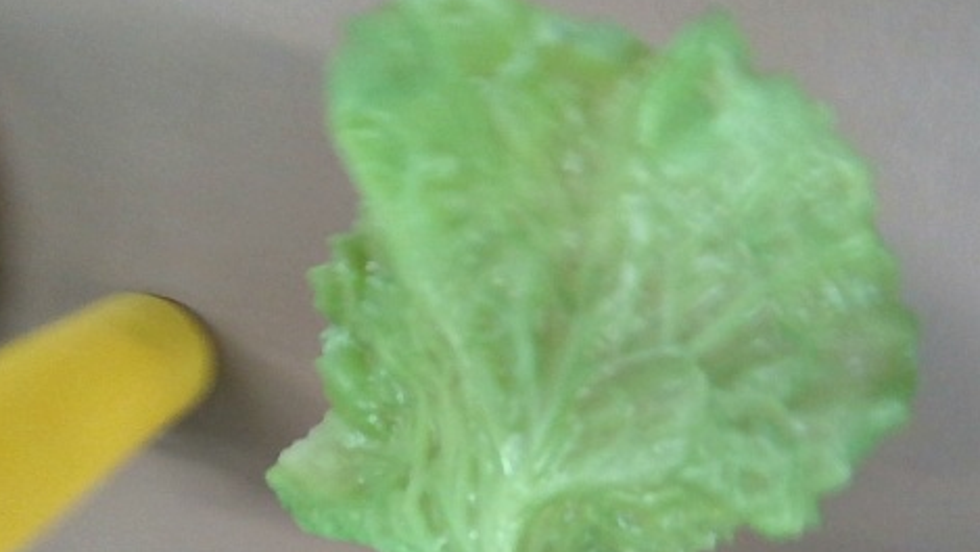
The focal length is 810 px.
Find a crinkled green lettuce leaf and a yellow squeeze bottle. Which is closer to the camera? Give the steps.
Crinkled green lettuce leaf: at (621, 337), depth ≈ 14.4 cm
Yellow squeeze bottle: at (3, 438), depth ≈ 18.7 cm
Compare the depths: 14.4 < 18.7
Answer: crinkled green lettuce leaf
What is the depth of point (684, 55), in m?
0.142
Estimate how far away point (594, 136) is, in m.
0.141
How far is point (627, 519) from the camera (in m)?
0.157
